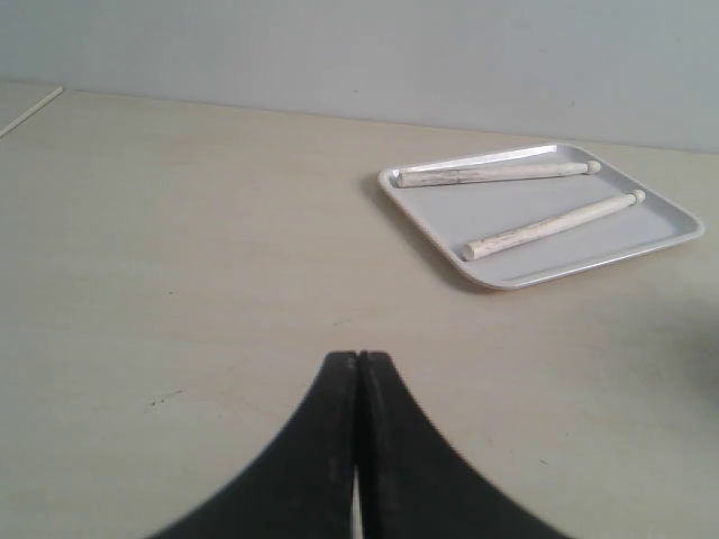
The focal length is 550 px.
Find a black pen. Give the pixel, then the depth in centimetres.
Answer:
No black pen visible
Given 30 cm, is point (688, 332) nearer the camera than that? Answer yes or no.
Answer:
No
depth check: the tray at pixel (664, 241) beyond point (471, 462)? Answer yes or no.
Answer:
Yes
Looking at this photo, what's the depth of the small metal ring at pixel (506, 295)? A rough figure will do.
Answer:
No small metal ring in this image
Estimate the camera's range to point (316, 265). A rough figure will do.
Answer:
43 cm
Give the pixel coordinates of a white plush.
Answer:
Not in frame
